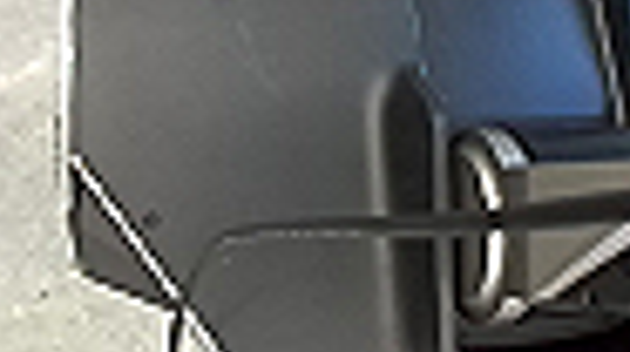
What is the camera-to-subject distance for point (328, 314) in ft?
1.282

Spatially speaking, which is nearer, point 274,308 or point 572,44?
point 274,308

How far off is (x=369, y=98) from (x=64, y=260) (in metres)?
0.420

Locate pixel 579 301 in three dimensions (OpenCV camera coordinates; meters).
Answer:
(0.140, 0.067, 0.308)

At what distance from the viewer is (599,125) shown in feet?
1.570

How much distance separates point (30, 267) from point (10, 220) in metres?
0.054

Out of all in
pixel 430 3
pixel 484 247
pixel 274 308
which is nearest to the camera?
pixel 484 247

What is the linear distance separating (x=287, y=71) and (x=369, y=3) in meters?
0.077

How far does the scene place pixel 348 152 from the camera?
41.1cm

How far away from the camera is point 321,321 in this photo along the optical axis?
1.278 ft

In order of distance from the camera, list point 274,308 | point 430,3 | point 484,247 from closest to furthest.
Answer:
point 484,247 < point 274,308 < point 430,3

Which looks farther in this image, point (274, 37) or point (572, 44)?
point (572, 44)

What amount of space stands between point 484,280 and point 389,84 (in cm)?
15.0

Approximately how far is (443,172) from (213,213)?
146mm

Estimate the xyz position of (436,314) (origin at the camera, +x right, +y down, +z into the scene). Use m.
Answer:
(0.077, 0.087, 0.378)

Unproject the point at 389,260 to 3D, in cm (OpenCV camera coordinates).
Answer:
(4.9, 5.5, 39.5)

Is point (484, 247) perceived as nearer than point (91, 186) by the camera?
Yes

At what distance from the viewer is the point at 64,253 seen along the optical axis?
685 mm

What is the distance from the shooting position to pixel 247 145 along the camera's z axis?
40.6 centimetres

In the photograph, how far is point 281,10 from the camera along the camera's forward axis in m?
0.422

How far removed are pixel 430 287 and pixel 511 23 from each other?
9.46 inches

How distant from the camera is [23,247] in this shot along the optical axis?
694 mm

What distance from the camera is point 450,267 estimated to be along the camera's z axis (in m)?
0.378
